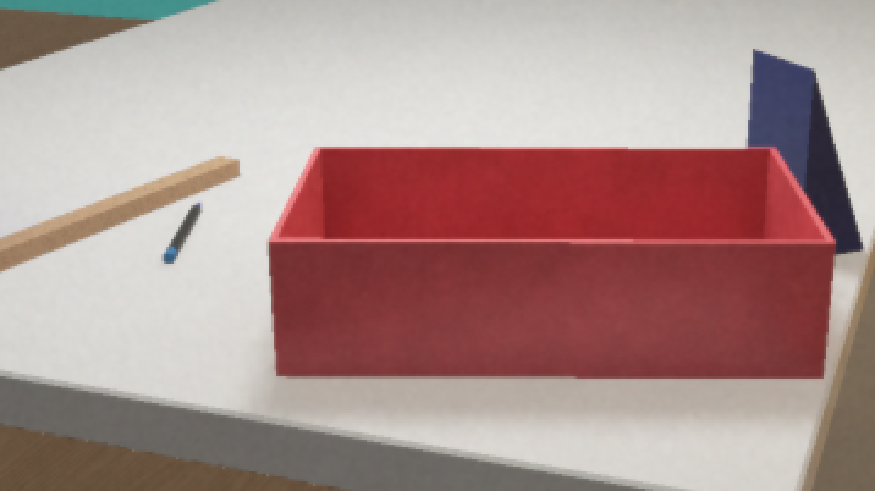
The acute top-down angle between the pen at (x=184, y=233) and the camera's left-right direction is 89°.
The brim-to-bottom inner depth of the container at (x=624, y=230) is 2.5 inches.
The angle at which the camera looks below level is 20°.
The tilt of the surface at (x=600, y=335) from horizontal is 90°.
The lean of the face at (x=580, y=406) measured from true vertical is 90°.
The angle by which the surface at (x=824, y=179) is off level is 90°.
